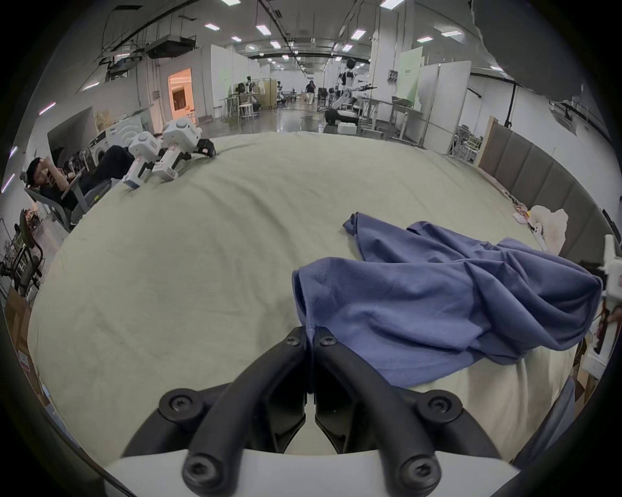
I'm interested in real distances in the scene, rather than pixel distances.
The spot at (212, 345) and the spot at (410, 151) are 37.4 in apart.
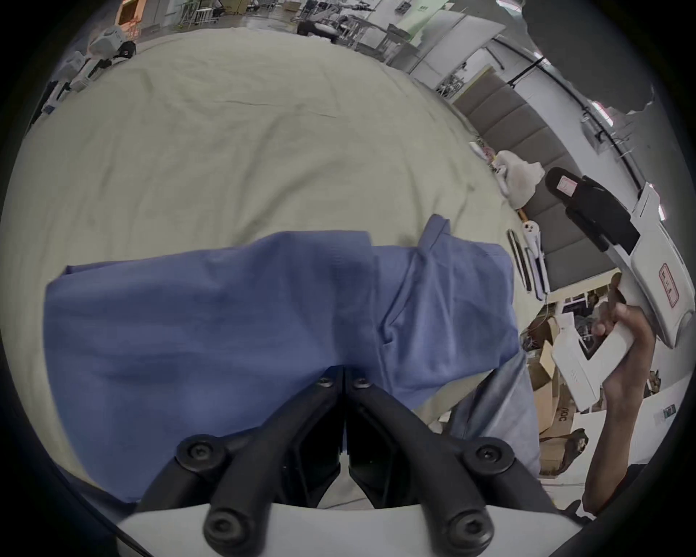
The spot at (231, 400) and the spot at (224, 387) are 0.4 in apart.
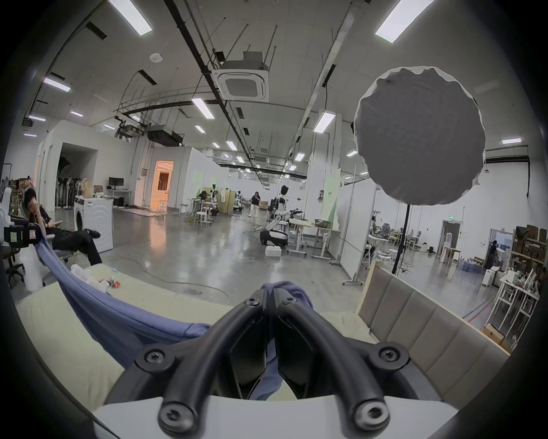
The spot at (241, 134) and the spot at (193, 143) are 92.6 in apart.
